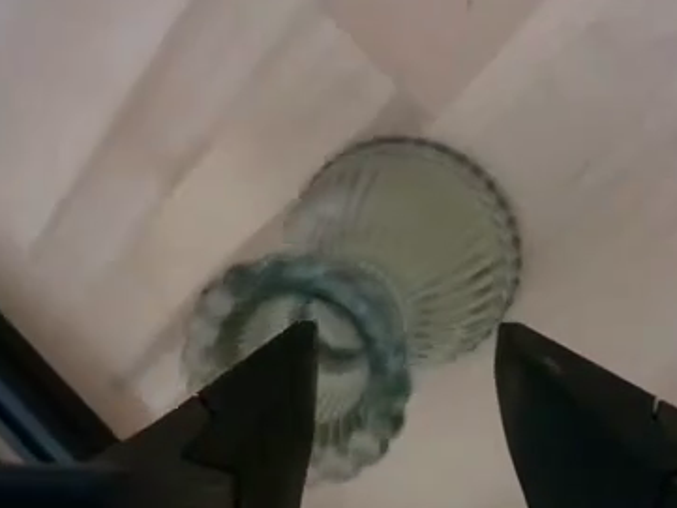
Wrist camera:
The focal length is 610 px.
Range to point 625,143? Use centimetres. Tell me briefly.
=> Looks like 15.6 centimetres.
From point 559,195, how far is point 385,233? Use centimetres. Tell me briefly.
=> My estimate is 4.9 centimetres.
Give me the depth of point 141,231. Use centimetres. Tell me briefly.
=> Looks like 20.3 centimetres.
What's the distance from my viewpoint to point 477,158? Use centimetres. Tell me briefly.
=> Approximately 16.7 centimetres.
